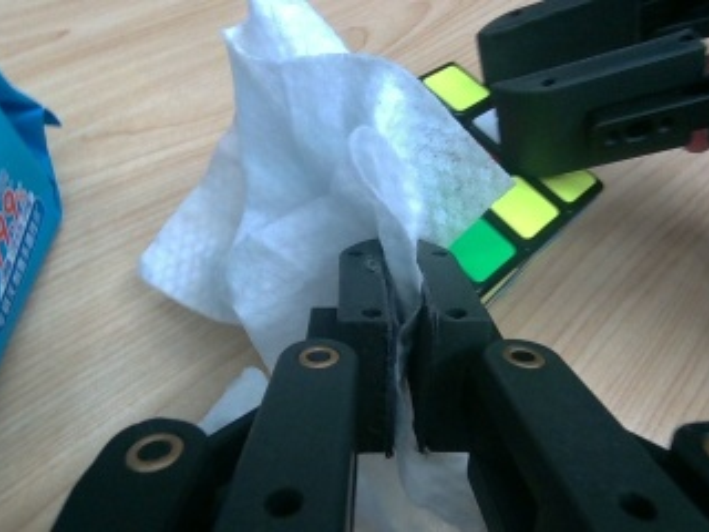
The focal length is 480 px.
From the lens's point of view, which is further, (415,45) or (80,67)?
(415,45)

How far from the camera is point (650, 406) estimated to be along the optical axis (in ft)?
0.52

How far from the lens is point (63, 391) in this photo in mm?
126

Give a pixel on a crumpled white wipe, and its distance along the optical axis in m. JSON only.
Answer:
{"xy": [300, 176], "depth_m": 0.091}

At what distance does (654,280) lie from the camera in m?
0.19

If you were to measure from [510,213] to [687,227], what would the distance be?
142 millimetres

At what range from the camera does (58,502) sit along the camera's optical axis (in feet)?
0.37

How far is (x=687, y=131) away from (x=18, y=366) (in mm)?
172

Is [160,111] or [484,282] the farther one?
[160,111]

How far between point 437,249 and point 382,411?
0.112 ft

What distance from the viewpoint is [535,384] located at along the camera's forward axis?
0.05 meters

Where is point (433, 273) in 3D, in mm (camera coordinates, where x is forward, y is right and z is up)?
(76, 12, -1)

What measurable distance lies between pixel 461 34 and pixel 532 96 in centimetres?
17.1

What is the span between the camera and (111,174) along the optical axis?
0.539ft

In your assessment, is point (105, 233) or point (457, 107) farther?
point (105, 233)

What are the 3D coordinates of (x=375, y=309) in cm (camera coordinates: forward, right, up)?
(6.7, 0.3, -0.6)

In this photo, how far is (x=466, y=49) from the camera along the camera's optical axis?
9.56 inches

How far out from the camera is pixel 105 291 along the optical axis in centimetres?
14.2
